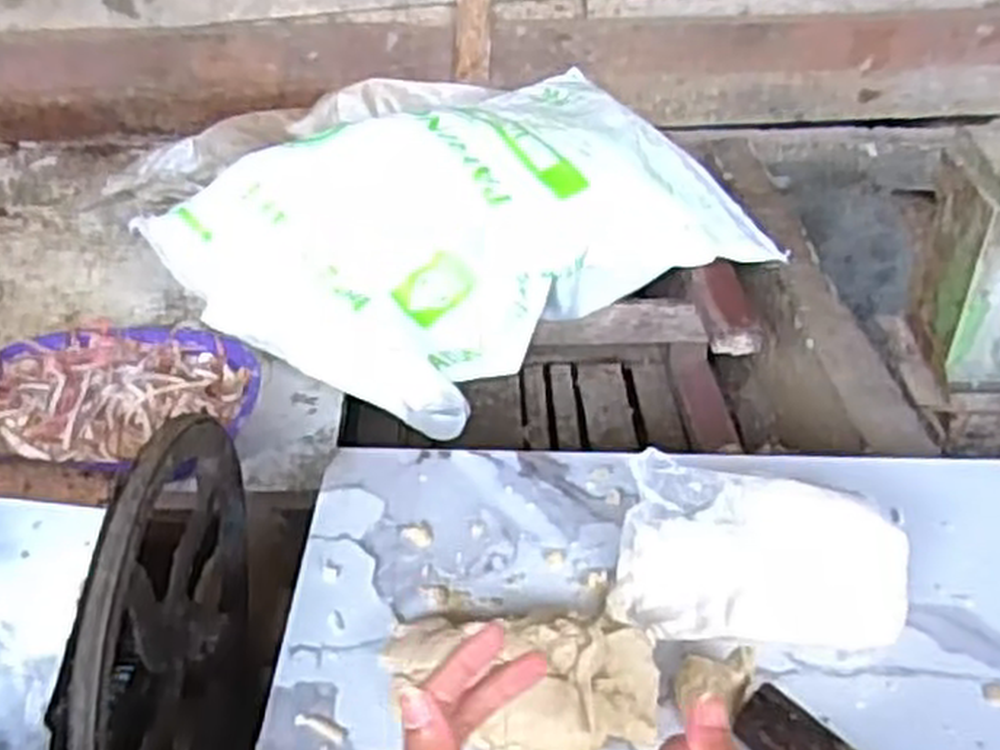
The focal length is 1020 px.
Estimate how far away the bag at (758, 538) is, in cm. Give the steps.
Edges: (619, 544), (908, 593)
Actual size ≈ 17.3 cm
Apparent size = √((908 − 619)² + (593 − 544)²) = 293 px
Depth = focal length × actual size / apparent size = 1020 × 17.3 / 293 = 60.2 cm
